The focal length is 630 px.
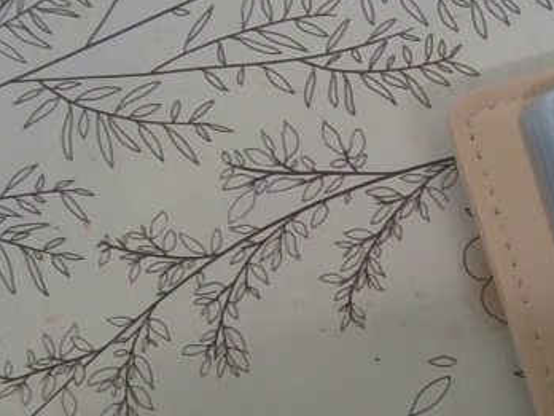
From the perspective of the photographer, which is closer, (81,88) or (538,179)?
(538,179)

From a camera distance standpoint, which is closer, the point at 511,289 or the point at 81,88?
the point at 511,289

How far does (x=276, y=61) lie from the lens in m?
0.12

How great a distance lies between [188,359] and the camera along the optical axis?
0.11 m

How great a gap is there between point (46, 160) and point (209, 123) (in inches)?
1.25

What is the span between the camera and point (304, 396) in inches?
4.25

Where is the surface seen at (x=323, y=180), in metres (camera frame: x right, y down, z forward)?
(0.008, -0.005, 0.112)

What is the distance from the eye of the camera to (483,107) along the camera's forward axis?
10.7 cm

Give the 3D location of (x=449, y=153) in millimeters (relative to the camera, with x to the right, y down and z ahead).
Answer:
(30, -9, 108)

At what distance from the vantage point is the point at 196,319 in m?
0.11

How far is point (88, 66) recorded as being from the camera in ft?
0.41

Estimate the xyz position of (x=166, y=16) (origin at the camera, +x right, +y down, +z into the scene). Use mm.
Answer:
(-20, -35, 122)

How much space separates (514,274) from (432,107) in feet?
0.11

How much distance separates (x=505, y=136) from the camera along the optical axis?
10.6 centimetres

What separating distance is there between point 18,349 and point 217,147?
0.05m

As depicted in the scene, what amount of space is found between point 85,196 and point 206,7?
42 millimetres

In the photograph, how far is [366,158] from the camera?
111 mm

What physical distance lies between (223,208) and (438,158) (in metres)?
0.04

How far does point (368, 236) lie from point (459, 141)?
0.02 meters

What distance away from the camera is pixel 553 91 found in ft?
0.34
